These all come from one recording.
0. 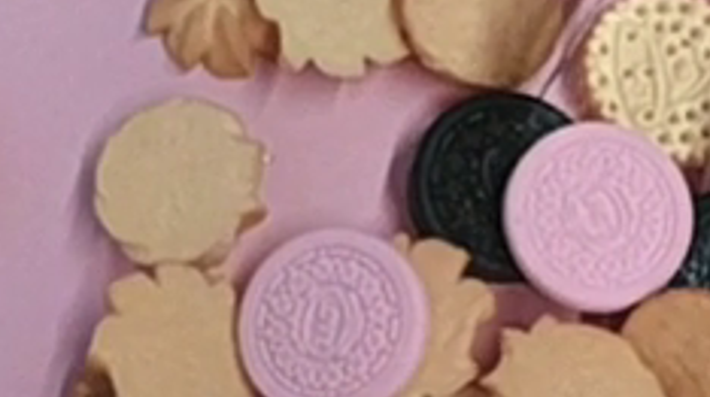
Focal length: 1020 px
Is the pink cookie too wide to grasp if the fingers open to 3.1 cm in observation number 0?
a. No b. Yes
b
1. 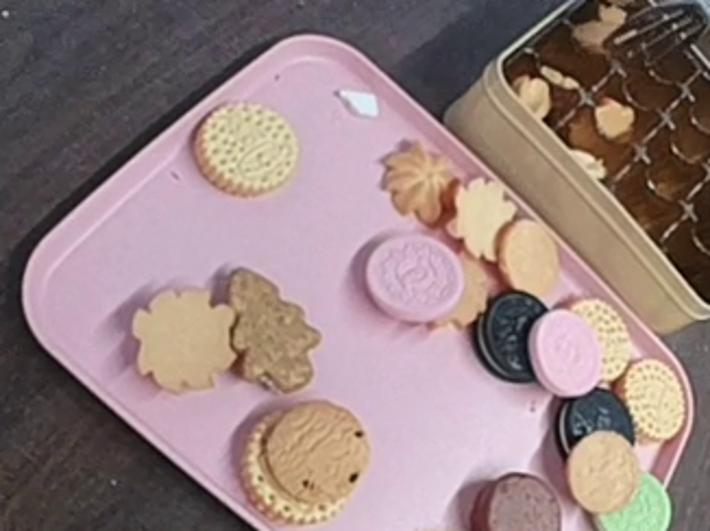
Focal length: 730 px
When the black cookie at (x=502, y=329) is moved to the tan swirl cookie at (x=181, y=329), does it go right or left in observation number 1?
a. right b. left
b
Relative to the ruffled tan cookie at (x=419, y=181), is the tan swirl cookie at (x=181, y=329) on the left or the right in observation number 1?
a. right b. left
b
